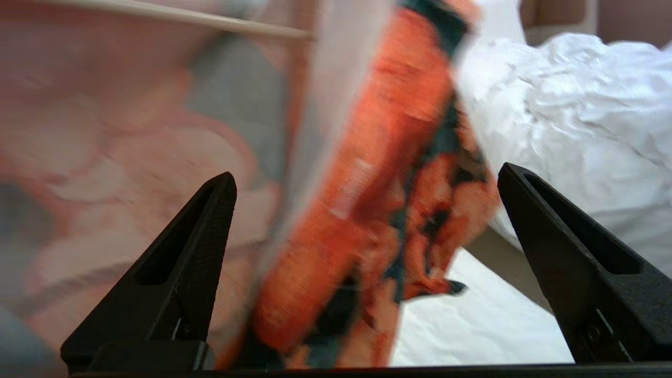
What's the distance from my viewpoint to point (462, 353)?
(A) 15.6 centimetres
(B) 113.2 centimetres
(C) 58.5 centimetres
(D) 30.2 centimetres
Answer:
C
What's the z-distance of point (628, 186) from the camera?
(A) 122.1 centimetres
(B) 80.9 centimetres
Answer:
B
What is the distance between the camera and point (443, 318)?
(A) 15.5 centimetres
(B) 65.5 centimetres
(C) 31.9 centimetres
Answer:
B
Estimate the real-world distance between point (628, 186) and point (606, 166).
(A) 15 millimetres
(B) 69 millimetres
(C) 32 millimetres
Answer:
B
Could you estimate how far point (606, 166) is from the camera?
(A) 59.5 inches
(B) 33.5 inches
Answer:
B
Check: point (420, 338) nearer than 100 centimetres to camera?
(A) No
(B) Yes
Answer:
B
